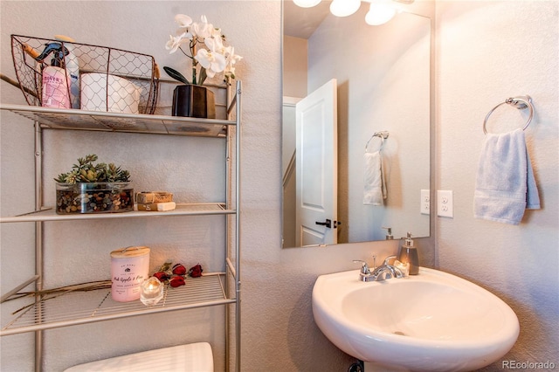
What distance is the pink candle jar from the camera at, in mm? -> 860
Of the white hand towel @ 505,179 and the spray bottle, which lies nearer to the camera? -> spray bottle
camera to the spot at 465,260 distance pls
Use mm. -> 1211
